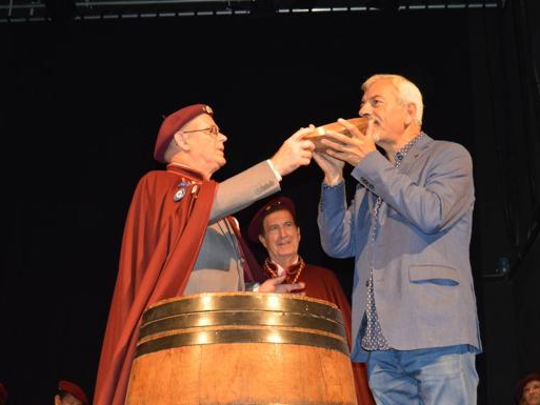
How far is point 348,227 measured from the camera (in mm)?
3094

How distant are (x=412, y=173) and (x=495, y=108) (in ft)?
14.4

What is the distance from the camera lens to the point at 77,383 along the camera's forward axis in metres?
6.02

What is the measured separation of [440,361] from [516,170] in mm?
4415

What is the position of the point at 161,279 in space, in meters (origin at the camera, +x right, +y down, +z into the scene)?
(-0.36, 0.26, 2.91)

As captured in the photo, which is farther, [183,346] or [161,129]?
[161,129]

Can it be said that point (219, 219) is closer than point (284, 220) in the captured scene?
Yes

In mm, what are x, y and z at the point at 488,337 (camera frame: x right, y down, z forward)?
(1710, 1053, 6776)

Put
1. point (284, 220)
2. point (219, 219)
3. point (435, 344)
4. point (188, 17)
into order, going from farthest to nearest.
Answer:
point (188, 17), point (284, 220), point (219, 219), point (435, 344)

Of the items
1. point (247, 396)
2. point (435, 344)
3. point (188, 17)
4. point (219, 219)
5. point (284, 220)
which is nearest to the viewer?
point (247, 396)

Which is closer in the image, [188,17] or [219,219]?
[219,219]

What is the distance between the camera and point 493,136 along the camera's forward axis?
281 inches

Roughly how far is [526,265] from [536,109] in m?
1.24

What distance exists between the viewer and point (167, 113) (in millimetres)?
6344

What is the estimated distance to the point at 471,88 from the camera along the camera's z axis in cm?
617

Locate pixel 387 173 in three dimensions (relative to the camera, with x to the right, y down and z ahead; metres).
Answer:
(0.37, -0.09, 2.73)

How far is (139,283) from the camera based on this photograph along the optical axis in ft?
9.81

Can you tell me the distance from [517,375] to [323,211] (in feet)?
14.1

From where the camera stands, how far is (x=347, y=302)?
5.39 metres

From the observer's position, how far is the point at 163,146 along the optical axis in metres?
3.54

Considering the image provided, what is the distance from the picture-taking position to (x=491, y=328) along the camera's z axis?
6.81 meters

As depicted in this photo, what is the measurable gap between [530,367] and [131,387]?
15.8 ft

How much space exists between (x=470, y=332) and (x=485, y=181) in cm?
460
